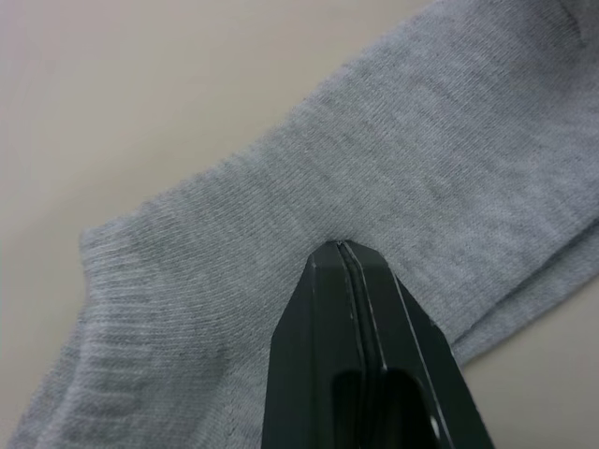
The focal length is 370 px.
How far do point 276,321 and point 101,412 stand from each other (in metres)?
0.040

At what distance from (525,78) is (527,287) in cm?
5.7

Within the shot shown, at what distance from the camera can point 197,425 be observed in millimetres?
80

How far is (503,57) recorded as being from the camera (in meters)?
0.100

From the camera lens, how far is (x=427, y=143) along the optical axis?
9.7cm

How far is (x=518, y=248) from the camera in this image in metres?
0.089

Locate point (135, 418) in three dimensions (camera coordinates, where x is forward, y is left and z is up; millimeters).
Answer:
(73, 33, -39)

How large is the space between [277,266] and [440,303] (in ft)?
0.133

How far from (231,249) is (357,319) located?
3.8cm

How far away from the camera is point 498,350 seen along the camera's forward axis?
9.3cm

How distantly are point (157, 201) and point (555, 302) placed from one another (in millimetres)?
100

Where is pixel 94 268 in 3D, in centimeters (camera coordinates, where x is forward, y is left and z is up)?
(8.2, 4.6, -1.0)

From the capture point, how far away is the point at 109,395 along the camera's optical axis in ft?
0.231

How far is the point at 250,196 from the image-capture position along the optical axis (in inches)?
3.65

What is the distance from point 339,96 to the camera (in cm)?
9.9

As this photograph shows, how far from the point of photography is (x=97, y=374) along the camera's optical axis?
7.1 centimetres

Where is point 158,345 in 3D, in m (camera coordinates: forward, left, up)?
(0.076, 0.029, -0.025)

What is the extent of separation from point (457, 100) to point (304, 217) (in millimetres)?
52
